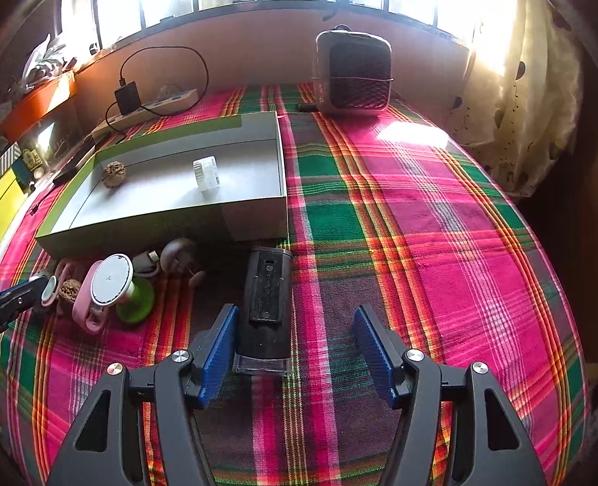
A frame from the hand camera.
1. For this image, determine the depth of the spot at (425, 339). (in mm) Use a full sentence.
The distance from the camera to the spot at (425, 339) is 111 millimeters.
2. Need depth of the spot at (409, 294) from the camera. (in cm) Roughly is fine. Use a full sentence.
The estimated depth of the spot at (409, 294) from the camera is 13 centimeters.
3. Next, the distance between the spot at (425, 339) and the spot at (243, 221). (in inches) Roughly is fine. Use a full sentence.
As the crow flies, the spot at (425, 339) to the spot at (243, 221) is 5 inches.
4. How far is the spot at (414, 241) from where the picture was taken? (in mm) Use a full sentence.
The spot at (414, 241) sits 156 millimeters from the camera.
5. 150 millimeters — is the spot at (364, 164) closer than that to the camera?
No.
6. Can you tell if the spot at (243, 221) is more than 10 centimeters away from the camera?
Yes.
